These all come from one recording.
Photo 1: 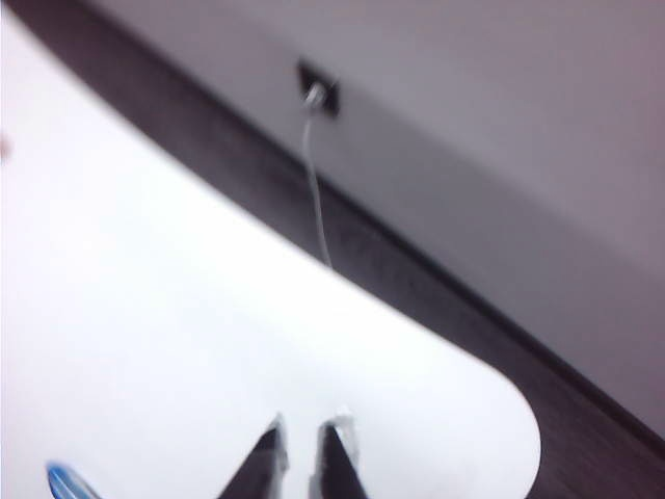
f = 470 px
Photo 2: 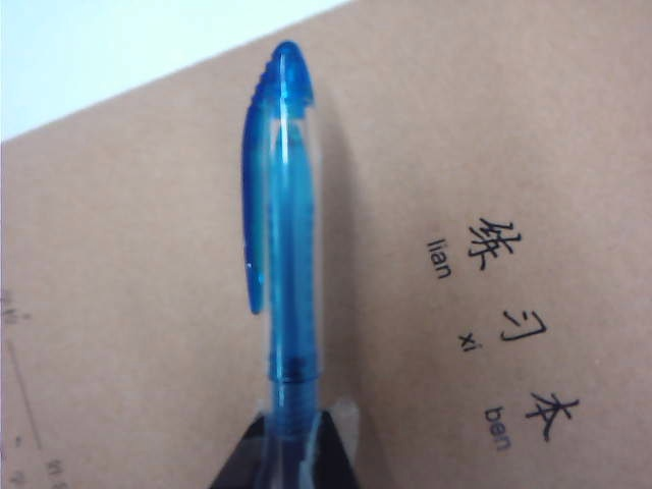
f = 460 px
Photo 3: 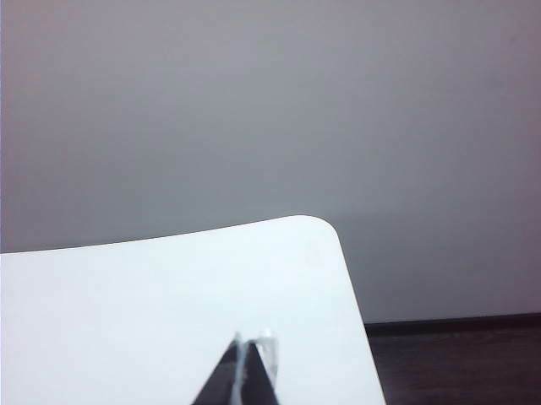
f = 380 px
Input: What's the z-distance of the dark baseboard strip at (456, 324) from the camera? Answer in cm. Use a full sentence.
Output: The range from the camera to the dark baseboard strip at (456, 324) is 111 centimetres.
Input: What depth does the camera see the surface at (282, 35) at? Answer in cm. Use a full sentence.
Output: From where the picture was taken, the surface at (282, 35) is about 69 centimetres away.
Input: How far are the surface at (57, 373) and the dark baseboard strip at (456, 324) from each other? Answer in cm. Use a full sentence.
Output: From the surface at (57, 373) to the dark baseboard strip at (456, 324) it is 107 centimetres.
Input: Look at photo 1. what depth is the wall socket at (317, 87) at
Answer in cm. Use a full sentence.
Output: The estimated depth of the wall socket at (317, 87) from the camera is 82 centimetres.
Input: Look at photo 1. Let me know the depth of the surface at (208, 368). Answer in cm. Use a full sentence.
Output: Along the camera's viewing axis, the surface at (208, 368) is 32 centimetres out.
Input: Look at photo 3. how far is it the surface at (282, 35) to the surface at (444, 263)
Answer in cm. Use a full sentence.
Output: The surface at (282, 35) and the surface at (444, 263) are 67 centimetres apart.
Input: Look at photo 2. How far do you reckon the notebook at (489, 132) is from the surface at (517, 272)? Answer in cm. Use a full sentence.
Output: Taking depth into account, the notebook at (489, 132) and the surface at (517, 272) are 4 centimetres apart.
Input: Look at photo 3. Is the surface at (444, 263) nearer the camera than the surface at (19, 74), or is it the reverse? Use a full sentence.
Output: Between the surface at (444, 263) and the surface at (19, 74), the lens is nearest to the surface at (19, 74).
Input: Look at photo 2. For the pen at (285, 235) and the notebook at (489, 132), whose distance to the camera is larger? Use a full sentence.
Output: Comparing how far the pen at (285, 235) and the notebook at (489, 132) are from the camera, the farther is the notebook.
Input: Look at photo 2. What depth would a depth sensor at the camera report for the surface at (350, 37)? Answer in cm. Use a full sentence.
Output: The surface at (350, 37) has a depth from the camera of 13 centimetres.
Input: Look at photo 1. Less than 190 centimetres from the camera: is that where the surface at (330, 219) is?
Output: yes
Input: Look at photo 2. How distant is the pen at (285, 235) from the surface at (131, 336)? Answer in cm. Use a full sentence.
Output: A straight line from the surface at (131, 336) to the pen at (285, 235) would be 6 centimetres long.
